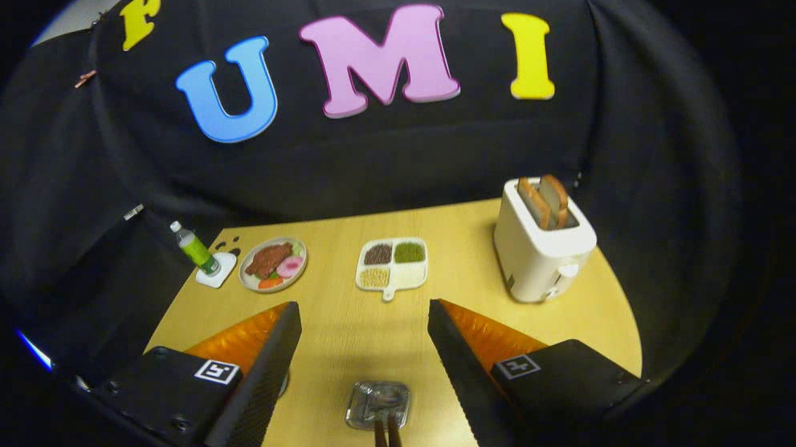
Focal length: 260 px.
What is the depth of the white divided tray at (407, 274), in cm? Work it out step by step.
Actual size ≈ 16.3 cm
Edges: (356, 271), (427, 267)
Apparent size = √((427 − 356)² + (271 − 267)²) = 71 px
Distance = focal length × actual size / apparent size = 260 × 16.3 / 71 = 59.7 cm
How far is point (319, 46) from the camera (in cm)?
52.4
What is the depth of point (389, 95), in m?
0.593
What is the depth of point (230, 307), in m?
0.564
